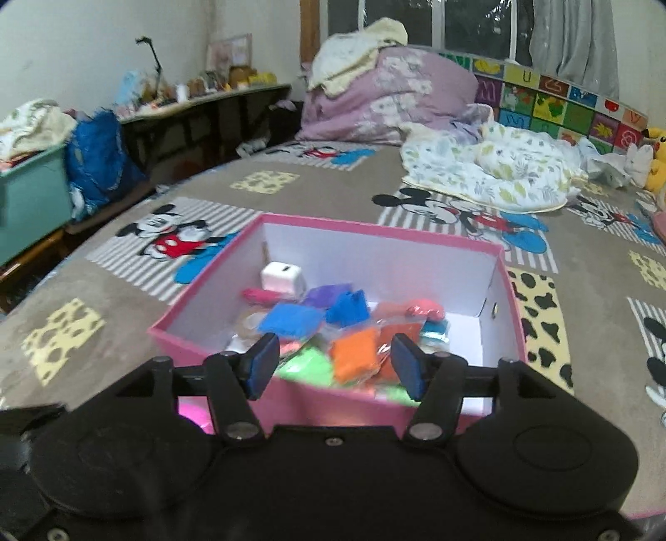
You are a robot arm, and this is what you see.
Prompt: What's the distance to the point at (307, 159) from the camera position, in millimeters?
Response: 899 mm

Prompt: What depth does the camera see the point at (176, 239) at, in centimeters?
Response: 52.0 cm

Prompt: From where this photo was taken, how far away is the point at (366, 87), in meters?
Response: 1.002 m

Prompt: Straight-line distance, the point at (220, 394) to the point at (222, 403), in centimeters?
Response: 0.5 cm

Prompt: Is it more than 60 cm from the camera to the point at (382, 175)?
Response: Yes

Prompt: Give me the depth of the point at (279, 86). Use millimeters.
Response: 1559 mm

